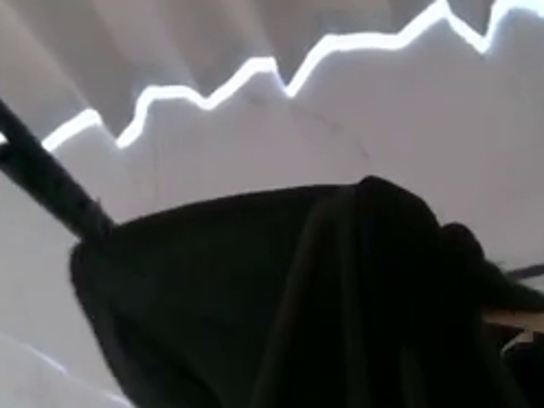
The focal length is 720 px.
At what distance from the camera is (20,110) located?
1.60 m

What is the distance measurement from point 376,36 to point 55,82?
0.70m

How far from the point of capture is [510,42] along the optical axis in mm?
1451

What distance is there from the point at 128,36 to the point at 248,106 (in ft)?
0.94

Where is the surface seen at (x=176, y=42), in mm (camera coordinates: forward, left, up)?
(1533, 204, 340)

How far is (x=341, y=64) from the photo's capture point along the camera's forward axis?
5.004ft

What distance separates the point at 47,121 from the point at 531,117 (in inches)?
40.77

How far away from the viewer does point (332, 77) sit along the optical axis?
151.5 cm

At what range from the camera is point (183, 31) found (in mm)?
1515

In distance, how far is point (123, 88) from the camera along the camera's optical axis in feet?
5.23

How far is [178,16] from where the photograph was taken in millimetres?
1476

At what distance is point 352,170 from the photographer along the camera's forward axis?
1.39m

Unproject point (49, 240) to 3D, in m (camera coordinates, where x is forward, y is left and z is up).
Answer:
(1.493, 0.464, -0.077)

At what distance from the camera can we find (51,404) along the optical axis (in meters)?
1.32

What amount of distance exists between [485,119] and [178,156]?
63.1 cm

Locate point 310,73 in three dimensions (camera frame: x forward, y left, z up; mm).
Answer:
(1533, -79, 277)
